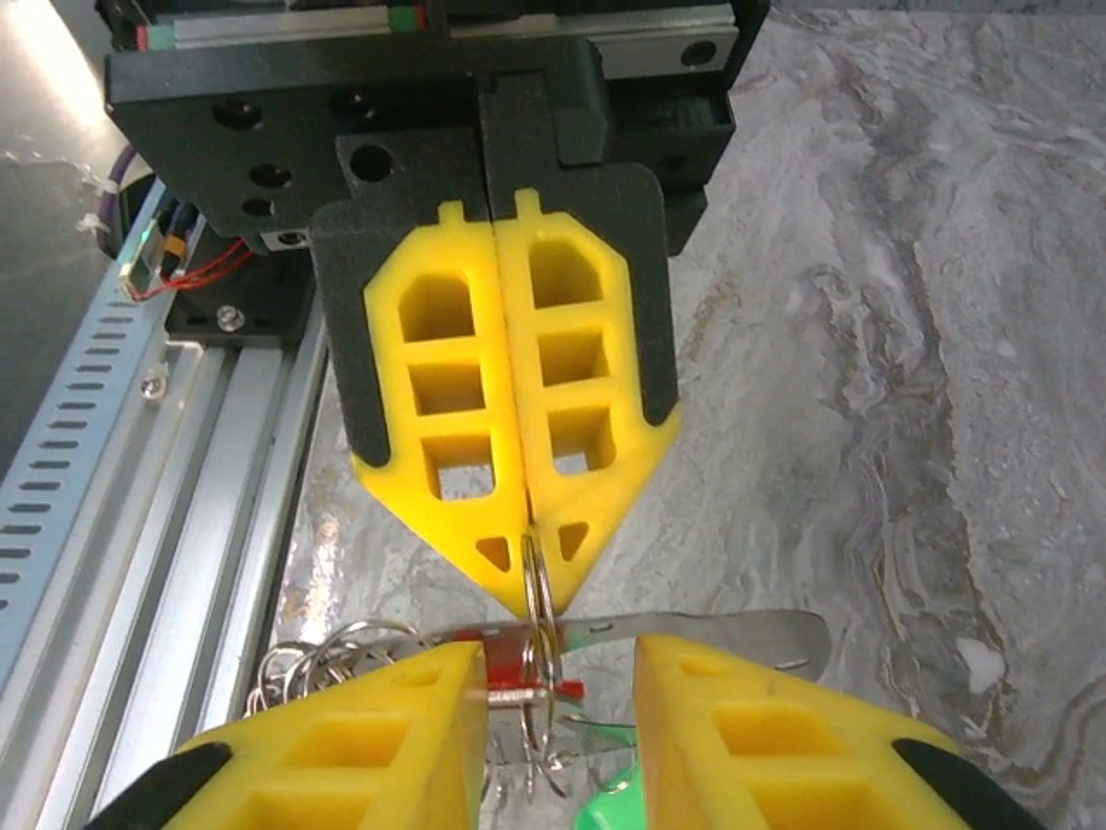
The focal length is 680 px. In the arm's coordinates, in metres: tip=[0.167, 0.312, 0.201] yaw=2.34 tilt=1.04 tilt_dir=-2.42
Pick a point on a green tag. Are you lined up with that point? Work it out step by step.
Green tag: at (619, 804)
Where the gripper would land, going straight down: (530, 798)
Error right in the picture ≈ 0.030 m
Error up in the picture ≈ -0.004 m
Picture right, in the arm's axes = (cos(yaw), sin(yaw)) = (cos(2.34), sin(2.34)) = (-0.696, 0.718)
Picture up, in the arm's axes = (-sin(yaw), cos(yaw)) = (-0.718, -0.696)
Move = error right × picture right + error up × picture up = 0.030 × (-0.696, 0.718) + (-0.004) × (-0.718, -0.696) = (-0.018, 0.024) m
New position = tip + move = (0.167, 0.312) + (-0.018, 0.024) = (0.149, 0.336) m
Length of the move = √((-0.018)² + 0.024²) = 0.030 m
Lined up (within 0.02 m)? 0.030 ≥ 0.02, so no
